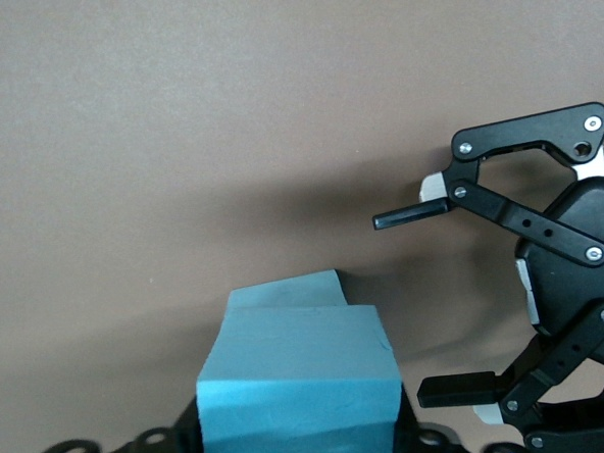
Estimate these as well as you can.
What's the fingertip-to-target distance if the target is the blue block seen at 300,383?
The gap is 5 centimeters.
